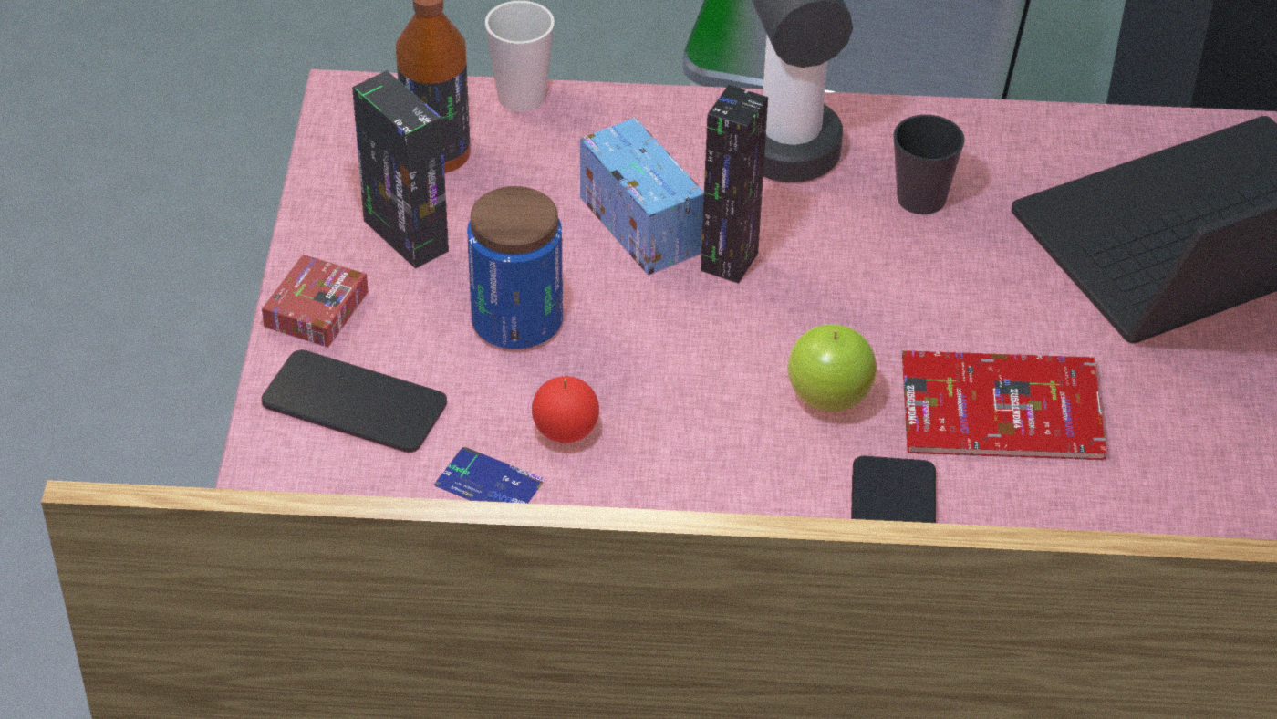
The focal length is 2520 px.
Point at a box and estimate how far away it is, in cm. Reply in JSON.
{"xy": [641, 195], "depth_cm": 243.0}
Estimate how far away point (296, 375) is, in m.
2.355
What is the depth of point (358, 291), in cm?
242.0
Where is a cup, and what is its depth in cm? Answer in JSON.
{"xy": [520, 53], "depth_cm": 257.3}
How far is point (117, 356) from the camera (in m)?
3.647
